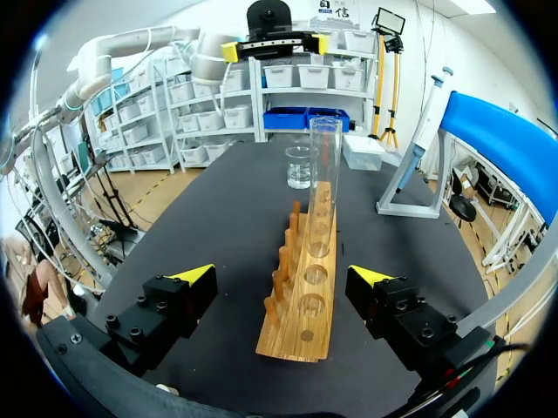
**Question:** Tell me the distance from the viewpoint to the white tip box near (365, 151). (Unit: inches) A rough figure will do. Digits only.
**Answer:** 18

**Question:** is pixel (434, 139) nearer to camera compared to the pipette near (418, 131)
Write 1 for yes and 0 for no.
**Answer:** 0

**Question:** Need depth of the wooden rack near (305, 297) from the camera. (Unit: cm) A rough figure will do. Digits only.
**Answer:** 14

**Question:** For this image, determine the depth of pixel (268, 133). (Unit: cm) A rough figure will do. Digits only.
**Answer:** 200

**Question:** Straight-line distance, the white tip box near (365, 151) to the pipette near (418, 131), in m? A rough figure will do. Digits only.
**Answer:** 0.26

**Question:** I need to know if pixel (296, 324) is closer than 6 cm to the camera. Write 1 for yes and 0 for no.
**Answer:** 0

